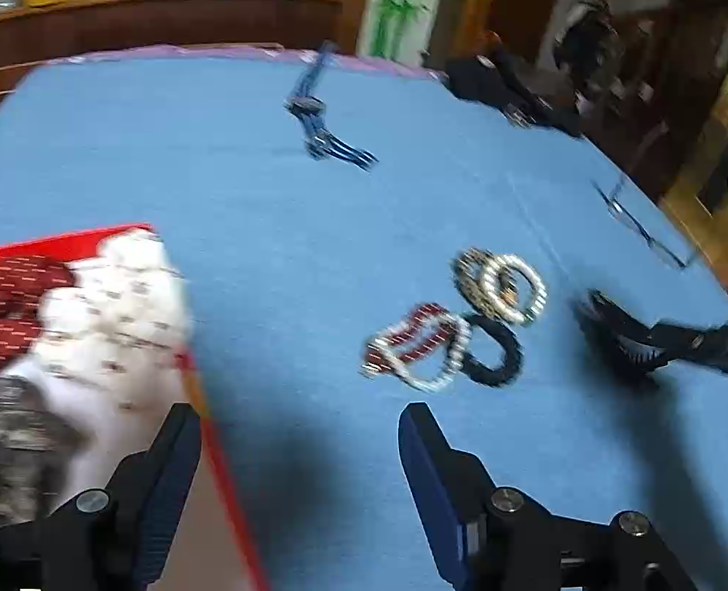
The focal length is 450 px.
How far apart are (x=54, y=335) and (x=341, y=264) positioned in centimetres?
19.7

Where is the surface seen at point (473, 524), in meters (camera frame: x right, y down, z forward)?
(0.021, 0.040, 0.071)

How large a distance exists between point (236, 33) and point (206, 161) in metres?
0.477

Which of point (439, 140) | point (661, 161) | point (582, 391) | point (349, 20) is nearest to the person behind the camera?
point (582, 391)

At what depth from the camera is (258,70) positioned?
1.807ft

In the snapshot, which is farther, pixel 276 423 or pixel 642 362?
pixel 642 362

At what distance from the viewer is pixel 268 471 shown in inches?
8.07

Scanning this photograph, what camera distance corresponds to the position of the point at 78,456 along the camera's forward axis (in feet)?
0.564

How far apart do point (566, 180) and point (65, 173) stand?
569 millimetres

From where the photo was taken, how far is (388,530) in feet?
0.649

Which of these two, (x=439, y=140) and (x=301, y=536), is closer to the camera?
(x=301, y=536)

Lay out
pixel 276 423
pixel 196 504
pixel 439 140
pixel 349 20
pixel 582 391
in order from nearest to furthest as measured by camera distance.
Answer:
pixel 196 504, pixel 276 423, pixel 582 391, pixel 439 140, pixel 349 20

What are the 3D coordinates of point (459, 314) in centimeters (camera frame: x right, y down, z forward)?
(6.8, 1.3, 31.1)

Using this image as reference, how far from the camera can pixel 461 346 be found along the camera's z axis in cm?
28.0

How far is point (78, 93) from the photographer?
0.429 m

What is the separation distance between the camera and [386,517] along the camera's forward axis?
20.3 centimetres

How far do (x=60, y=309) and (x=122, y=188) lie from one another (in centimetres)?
17.5

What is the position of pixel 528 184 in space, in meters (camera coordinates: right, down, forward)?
(0.194, -0.128, 0.488)

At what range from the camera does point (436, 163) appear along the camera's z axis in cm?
46.3

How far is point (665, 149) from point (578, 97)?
2.747ft

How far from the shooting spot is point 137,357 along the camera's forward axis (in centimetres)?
19.3

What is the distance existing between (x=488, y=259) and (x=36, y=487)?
33.6 cm

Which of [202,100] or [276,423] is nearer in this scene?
[276,423]
